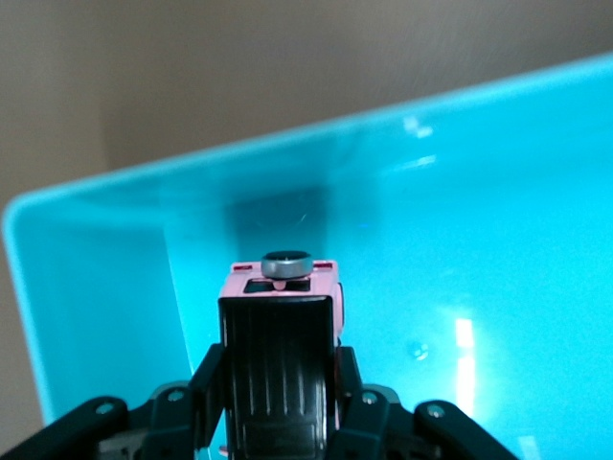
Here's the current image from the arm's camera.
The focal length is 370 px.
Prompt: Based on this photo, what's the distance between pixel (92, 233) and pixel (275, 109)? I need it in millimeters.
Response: Approximately 128 mm.

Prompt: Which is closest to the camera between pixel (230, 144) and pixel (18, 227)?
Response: Pixel (18, 227).

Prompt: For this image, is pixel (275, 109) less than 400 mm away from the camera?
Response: Yes.

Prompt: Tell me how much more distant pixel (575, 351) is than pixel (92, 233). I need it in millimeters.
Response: Approximately 32 mm.

